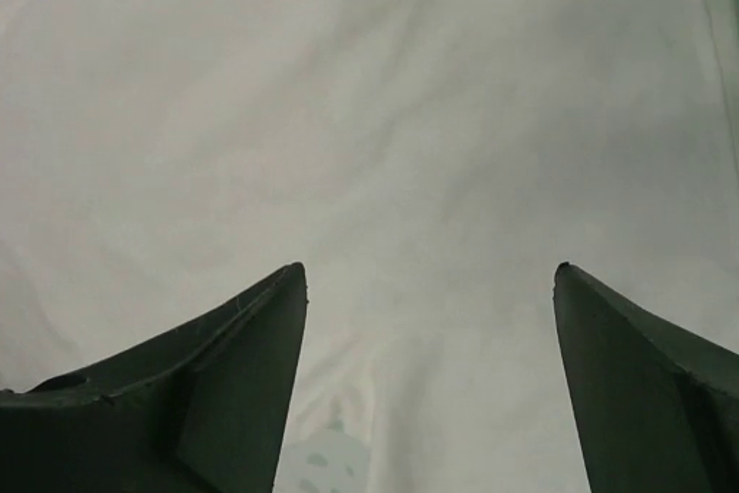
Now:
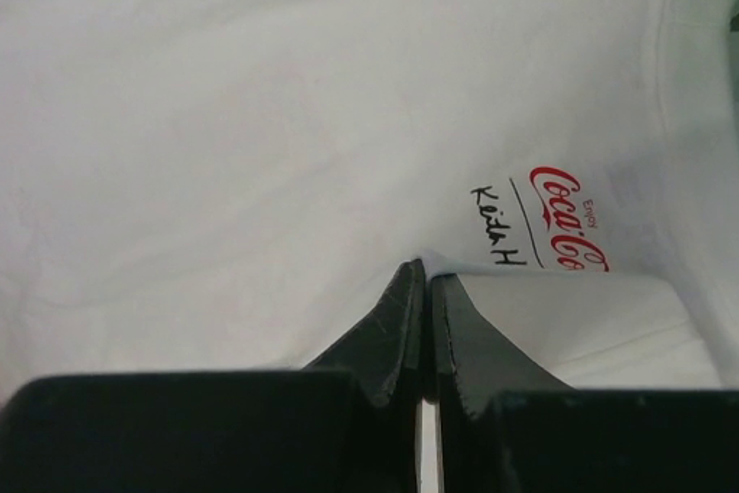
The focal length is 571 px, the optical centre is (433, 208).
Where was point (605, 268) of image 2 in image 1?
hidden
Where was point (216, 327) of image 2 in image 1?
hidden
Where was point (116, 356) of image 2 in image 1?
hidden
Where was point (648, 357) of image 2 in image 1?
hidden
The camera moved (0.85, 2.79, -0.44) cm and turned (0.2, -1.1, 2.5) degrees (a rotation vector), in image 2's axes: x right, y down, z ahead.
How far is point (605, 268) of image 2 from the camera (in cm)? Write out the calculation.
In image 1: hidden, so can't triangulate
Estimated depth ≈ 24.3 cm
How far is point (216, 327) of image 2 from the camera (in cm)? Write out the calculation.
In image 1: hidden, so can't triangulate
Estimated depth ≈ 36.0 cm
